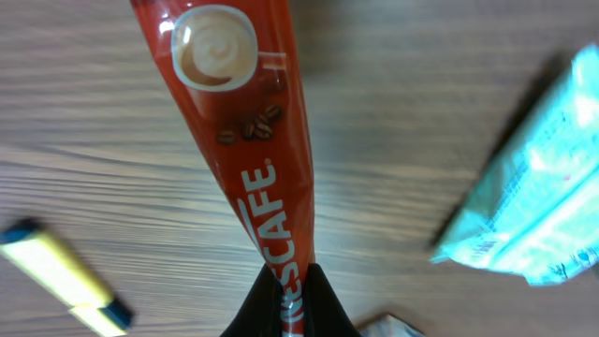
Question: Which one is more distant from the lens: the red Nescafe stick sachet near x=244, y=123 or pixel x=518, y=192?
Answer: pixel x=518, y=192

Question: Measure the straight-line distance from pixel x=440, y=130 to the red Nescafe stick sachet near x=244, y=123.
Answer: 11.9 cm

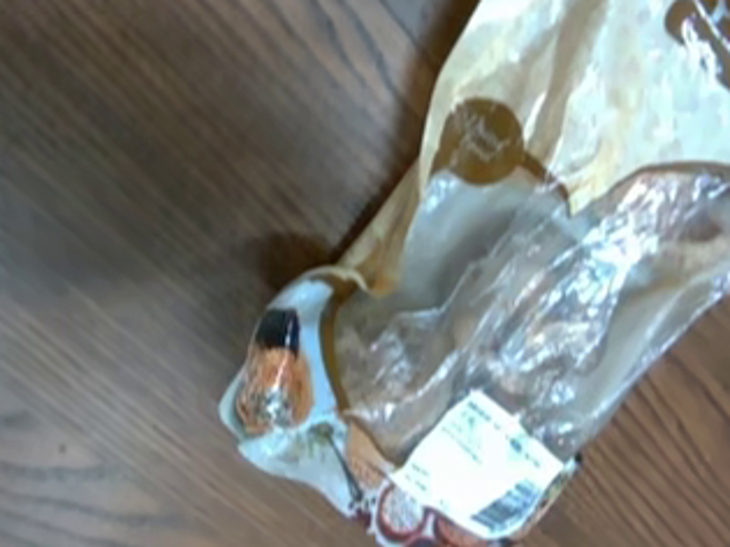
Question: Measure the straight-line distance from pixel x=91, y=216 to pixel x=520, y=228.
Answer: 12.1 cm

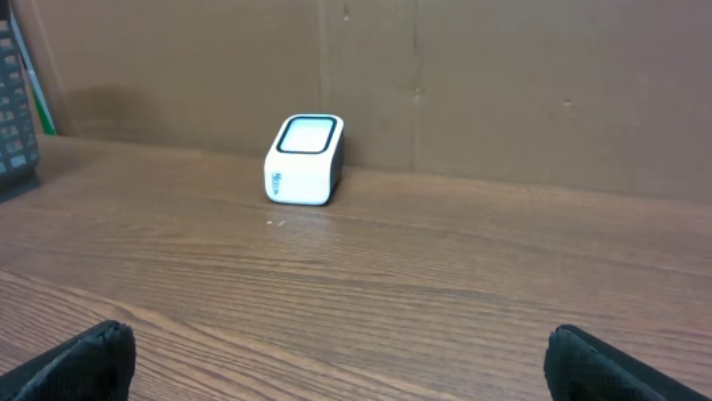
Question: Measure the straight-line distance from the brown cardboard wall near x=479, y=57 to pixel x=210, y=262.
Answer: 41.5 cm

